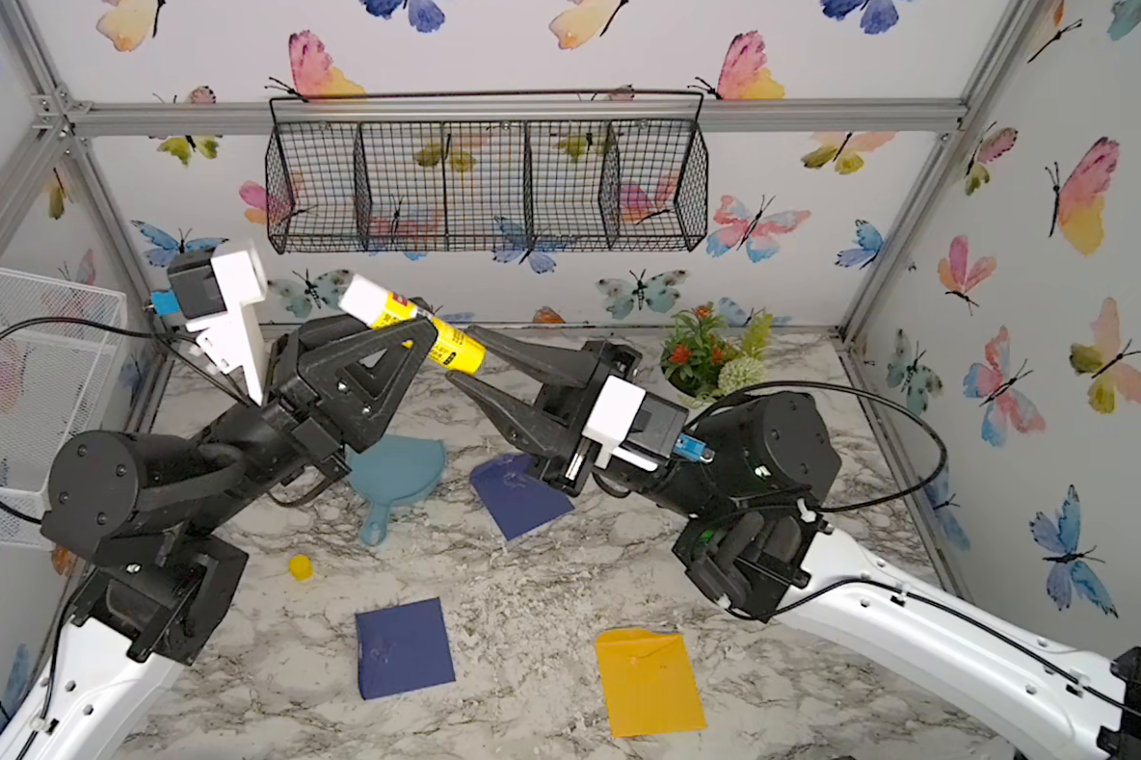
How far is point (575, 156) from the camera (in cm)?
99.3
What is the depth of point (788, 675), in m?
0.88
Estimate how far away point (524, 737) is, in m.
0.83
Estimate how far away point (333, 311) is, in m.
1.25
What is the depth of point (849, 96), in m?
0.95
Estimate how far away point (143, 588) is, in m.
0.45
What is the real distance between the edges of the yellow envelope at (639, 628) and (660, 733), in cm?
12.0
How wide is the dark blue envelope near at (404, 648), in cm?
11.3
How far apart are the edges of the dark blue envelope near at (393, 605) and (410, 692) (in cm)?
10.5
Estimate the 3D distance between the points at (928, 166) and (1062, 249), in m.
0.27
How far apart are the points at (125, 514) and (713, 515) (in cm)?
36.7
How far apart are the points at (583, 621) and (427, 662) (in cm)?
20.3
